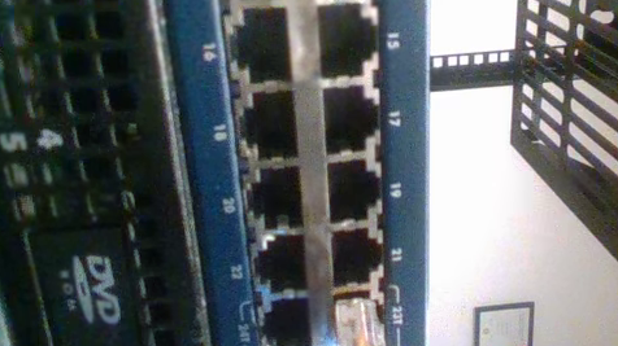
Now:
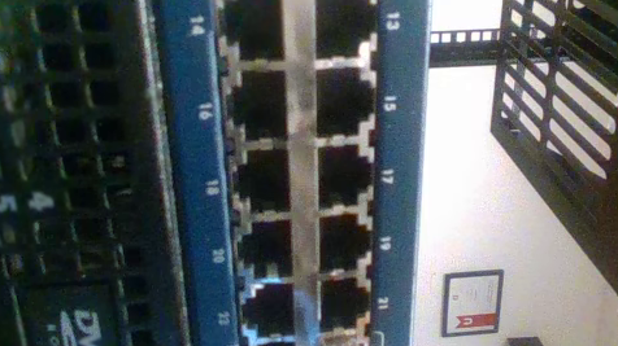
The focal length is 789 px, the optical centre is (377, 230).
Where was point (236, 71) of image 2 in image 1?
[238, 10]
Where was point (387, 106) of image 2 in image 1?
[390, 44]
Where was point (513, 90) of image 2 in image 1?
[531, 99]
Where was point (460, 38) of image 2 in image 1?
[477, 60]
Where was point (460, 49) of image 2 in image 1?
[478, 71]
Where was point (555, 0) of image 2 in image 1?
[568, 4]
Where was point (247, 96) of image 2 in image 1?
[250, 40]
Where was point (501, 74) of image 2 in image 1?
[519, 86]
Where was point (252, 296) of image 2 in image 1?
[264, 248]
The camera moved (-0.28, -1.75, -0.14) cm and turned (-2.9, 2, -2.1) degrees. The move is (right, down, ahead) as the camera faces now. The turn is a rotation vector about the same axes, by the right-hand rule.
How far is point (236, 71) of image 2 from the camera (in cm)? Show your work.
Match in image 1: (238, 10)
Lens distortion: small
Corrected for the turn = (238, 10) rotated by (2.9, -2, 2.1) degrees = (216, -41)
Parallax in y = -41 - 71 = -112 px
Pixels from centre = -41 - 230 = -271 px
Depth = (focal length * move down - pixels from centre * move ahead) / parallax = (789 * (-1.75) - (-271) * (-0.14)) / (-112) = (-1380.75 - 37.94) / (-112) = -1418.69 / (-112) = 12.7 cm
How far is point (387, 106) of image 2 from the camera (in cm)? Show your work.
Match in image 1: (390, 44)
Lens distortion: small
Corrected for the turn = (390, 44) rotated by (2.9, -2, 2.1) degrees = (370, 1)
Parallax in y = 1 - 106 = -105 px
Pixels from centre = 1 - 230 = -229 px
Depth = (focal length * move down - pixels from centre * move ahead) / parallax = (789 * (-1.75) - (-229) * (-0.14)) / (-105) = (-1380.75 - 32.06) / (-105) = -1412.81 / (-105) = 13.5 cm
